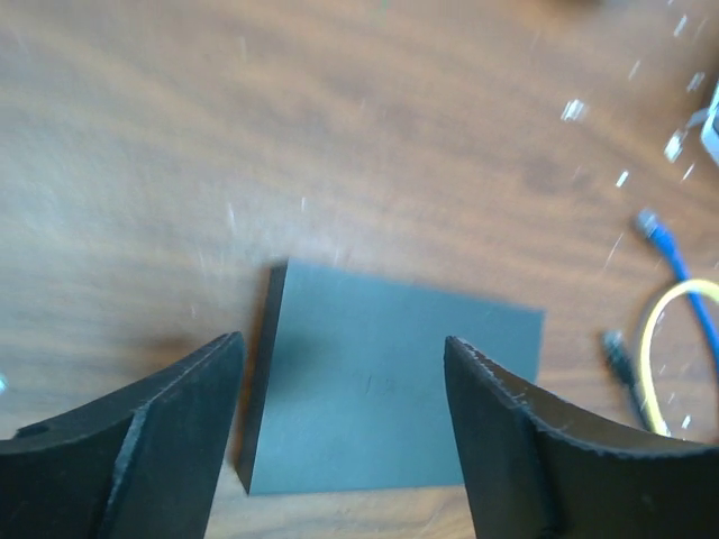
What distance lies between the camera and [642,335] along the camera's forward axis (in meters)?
0.342

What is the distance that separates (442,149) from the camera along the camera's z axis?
255mm

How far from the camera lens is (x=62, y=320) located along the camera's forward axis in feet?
0.557

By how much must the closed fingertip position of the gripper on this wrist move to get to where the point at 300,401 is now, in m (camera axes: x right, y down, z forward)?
(-0.020, 0.031, 0.040)

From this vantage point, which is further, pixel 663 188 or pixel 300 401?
pixel 663 188

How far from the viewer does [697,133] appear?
0.385 meters

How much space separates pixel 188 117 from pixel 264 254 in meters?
0.069

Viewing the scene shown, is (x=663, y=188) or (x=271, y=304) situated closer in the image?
(x=271, y=304)

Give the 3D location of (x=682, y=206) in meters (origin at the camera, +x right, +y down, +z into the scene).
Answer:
(0.272, -0.058, 0.373)

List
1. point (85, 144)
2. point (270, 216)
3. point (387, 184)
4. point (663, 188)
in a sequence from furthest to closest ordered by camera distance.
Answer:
1. point (663, 188)
2. point (387, 184)
3. point (270, 216)
4. point (85, 144)

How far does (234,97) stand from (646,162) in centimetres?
32.3

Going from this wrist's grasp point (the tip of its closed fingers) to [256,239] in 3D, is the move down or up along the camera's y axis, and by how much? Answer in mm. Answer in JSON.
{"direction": "up", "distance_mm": 40}

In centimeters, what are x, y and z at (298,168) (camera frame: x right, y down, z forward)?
(-3.4, -5.1, 21.5)

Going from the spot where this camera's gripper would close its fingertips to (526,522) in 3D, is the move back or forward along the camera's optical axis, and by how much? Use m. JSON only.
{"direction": "back", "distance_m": 0.071}

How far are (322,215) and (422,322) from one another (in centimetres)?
7.4

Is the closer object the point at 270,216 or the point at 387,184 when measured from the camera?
the point at 270,216

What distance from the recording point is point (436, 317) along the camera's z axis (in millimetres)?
222

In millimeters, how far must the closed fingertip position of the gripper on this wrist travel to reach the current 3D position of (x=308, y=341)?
46

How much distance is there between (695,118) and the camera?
1.253 feet

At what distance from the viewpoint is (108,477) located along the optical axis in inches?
2.73

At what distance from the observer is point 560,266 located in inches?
11.81

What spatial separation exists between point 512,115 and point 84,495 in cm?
29.0

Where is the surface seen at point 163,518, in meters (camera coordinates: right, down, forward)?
(-0.042, 0.050, 0.089)

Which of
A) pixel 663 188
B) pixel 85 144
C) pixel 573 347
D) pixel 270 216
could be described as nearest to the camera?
pixel 85 144

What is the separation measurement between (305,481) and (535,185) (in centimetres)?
22.7

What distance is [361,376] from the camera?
0.201 m

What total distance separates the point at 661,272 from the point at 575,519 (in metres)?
0.365
